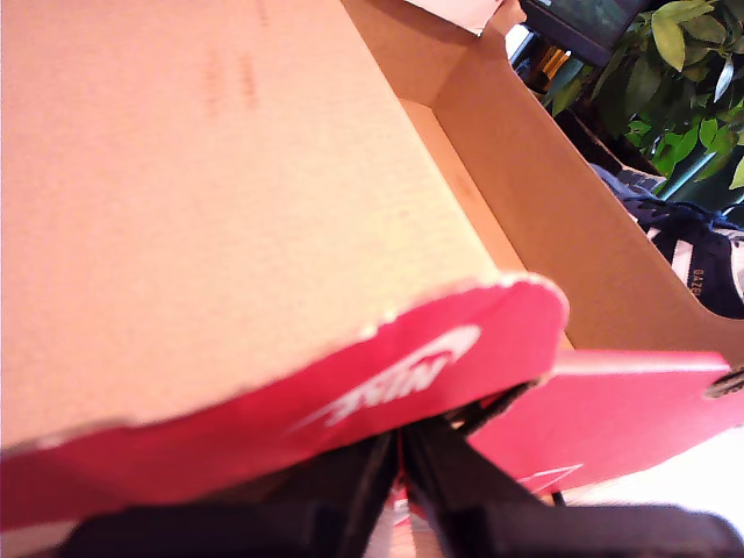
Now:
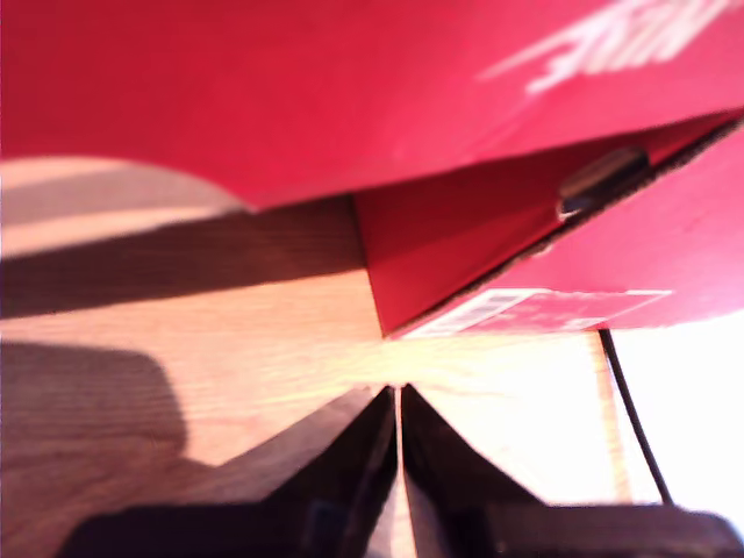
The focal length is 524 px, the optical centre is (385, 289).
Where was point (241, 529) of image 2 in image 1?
on the gripper
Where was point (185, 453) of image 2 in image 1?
out of view
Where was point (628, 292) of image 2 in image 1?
[534, 475]
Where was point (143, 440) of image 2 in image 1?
out of view
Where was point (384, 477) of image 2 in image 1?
on the gripper
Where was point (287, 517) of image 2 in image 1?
on the gripper
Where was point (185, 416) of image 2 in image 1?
out of view
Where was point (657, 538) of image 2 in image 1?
on the gripper
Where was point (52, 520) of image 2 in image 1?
out of view
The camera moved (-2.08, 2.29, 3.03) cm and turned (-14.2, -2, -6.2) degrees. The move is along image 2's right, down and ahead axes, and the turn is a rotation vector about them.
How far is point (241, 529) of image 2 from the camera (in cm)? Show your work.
Same point in image 1: it moves with the camera, so can't triangulate
Depth by eye ~ 5.5 cm
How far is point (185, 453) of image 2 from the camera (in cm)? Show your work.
Same point in image 1: out of view, so can't triangulate
Depth by eye ~ 12.0 cm
